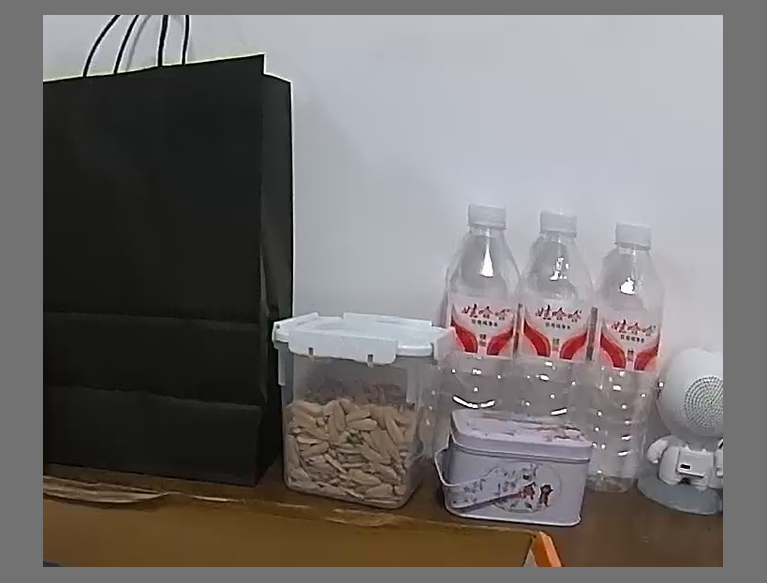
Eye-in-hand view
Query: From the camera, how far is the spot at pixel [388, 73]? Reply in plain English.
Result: Approximately 60.2 cm.
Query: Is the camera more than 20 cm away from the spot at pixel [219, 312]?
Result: yes
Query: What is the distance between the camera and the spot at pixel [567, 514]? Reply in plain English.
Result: The camera is 48.7 cm from the spot at pixel [567, 514].
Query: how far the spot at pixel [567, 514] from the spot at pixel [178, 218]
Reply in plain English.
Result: Somewhere around 36.3 cm.
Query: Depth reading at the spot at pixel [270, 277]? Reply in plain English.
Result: The spot at pixel [270, 277] sits about 52.1 cm away.
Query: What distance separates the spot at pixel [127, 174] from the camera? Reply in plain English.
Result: I'd say 51.4 cm.
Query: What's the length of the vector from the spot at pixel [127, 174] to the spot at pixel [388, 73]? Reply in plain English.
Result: ~24.2 cm
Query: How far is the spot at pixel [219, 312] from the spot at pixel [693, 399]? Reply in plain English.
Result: Best guess: 39.1 cm.
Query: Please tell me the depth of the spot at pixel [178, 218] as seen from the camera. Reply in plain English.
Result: Depth: 50.9 cm.
